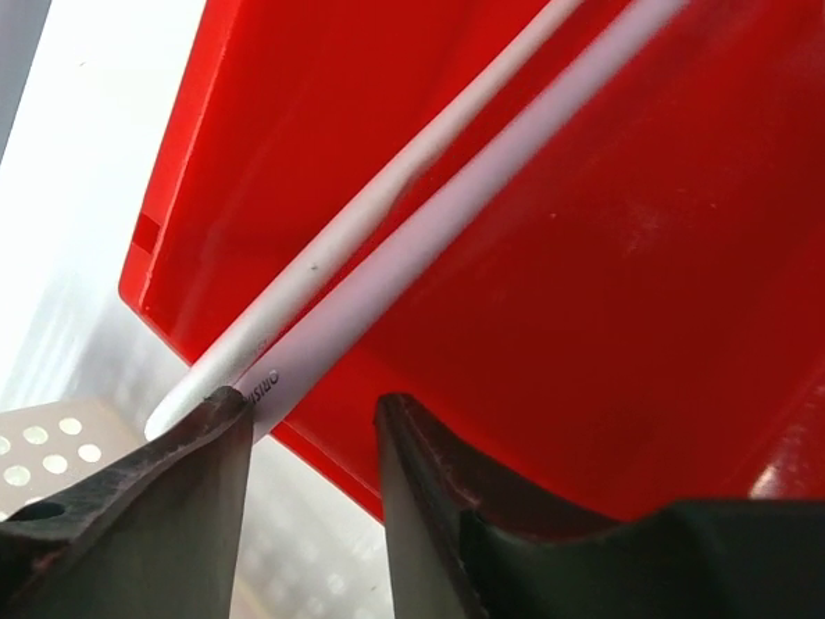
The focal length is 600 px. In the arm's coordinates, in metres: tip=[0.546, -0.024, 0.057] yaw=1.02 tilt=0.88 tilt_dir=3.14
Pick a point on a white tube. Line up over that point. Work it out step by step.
White tube: pixel (320, 339)
Where the gripper would land: (373, 380)
Error right in the image ~ 0.010 m (measured parallel to the ground, though from here the point appears left of the landing spot)
Error up in the image ~ 0.019 m
Image right, in the arm's axes = (cos(yaw), sin(yaw)) = (cos(1.02), sin(1.02)) = (0.523, 0.852)
Image up, in the arm's axes = (-sin(yaw), cos(yaw)) = (-0.852, 0.523)
Move = error right * image right + error up * image up = 0.010 * (0.523, 0.852) + 0.019 * (-0.852, 0.523) = (-0.011, 0.018) m
Goal = tip + move = (0.546, -0.024) + (-0.011, 0.018) = (0.535, -0.006) m
Distance to move = sqrt((-0.011)**2 + 0.018**2) = 0.021 m
Lined up before moving (within 0.02 m)? 0.021 >= 0.02, so no
